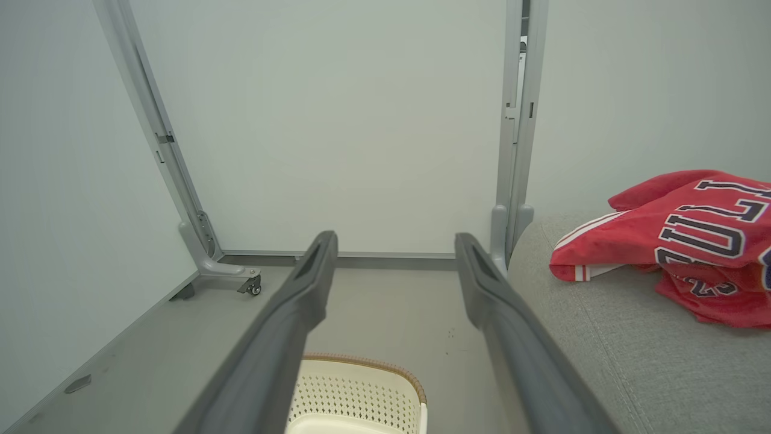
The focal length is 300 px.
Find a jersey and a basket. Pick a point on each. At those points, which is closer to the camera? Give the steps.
Jersey: at (686, 226), depth ≈ 25.0 cm
Basket: at (359, 395), depth ≈ 52.3 cm
Comparison: 25.0 < 52.3
Closer to the camera: jersey
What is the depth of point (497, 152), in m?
0.750
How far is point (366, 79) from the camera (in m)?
0.730
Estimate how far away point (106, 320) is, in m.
0.683
